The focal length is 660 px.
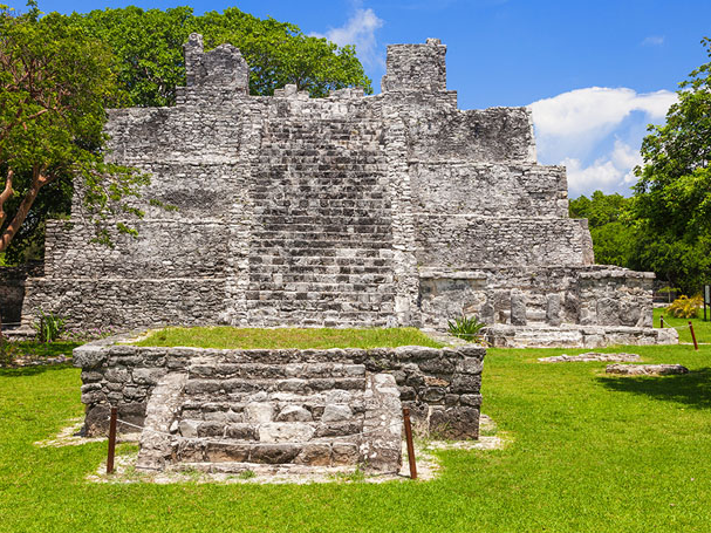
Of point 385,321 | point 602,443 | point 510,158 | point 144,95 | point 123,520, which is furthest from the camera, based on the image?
point 144,95

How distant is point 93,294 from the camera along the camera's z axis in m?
15.4

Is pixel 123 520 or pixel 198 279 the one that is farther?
pixel 198 279

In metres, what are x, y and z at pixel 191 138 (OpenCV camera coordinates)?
(-4.56, -3.55, 18.23)

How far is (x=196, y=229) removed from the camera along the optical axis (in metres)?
16.8

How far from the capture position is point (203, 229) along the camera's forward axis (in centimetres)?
1680

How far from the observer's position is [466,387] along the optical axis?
22.8 ft

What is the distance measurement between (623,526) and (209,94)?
16602mm

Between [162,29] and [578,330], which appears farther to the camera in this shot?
[162,29]

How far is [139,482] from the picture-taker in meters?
5.50

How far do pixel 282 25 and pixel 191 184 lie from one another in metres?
16.8

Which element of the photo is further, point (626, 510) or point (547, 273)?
point (547, 273)

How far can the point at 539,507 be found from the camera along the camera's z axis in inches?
196

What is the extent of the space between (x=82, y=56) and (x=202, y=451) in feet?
32.1

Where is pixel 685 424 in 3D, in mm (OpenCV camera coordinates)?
(3759, 1801, 7620)

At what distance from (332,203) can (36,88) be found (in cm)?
648

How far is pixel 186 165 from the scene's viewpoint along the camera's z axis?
57.3 ft

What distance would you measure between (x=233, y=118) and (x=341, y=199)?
527 cm

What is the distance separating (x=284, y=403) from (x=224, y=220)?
36.3 ft

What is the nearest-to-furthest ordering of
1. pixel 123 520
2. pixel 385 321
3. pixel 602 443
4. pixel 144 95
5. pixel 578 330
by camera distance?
1. pixel 123 520
2. pixel 602 443
3. pixel 385 321
4. pixel 578 330
5. pixel 144 95

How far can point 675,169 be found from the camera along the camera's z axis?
10.6m

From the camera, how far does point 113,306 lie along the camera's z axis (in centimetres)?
1536

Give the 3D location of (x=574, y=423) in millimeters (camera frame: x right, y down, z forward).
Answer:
(2535, 1818, 7718)
